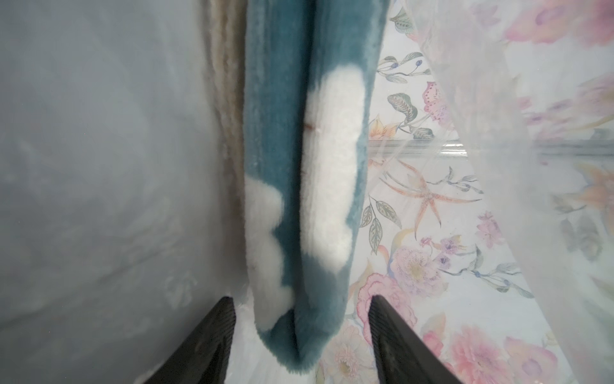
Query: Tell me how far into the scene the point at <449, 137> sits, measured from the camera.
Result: Close to 61.4 cm.
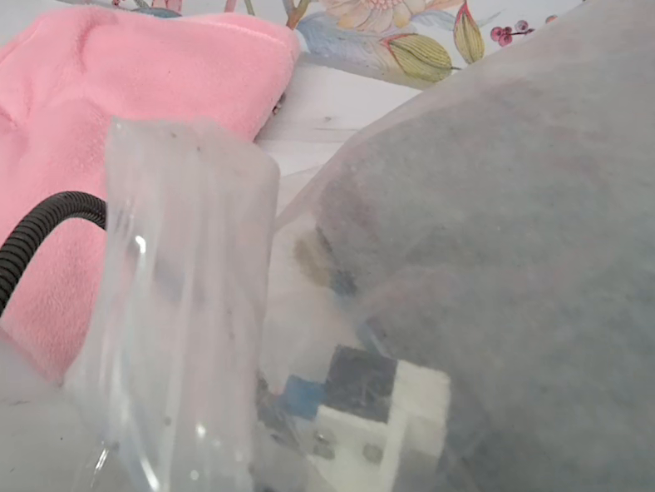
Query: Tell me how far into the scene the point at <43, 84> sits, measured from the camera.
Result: Close to 43.4 cm.
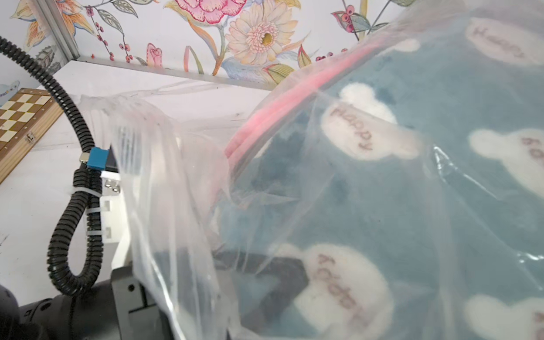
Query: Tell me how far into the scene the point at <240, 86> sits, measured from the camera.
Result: Close to 60.9 cm.
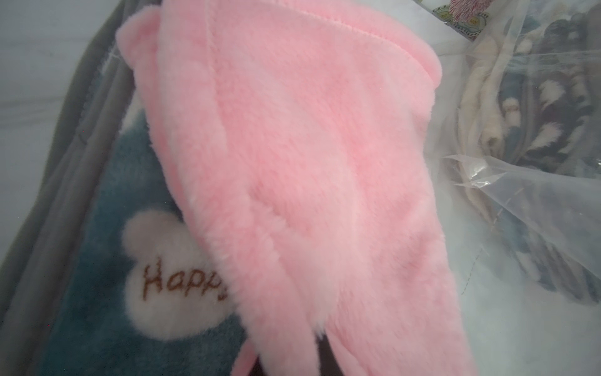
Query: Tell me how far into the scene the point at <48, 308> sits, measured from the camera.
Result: Close to 8.0 cm.
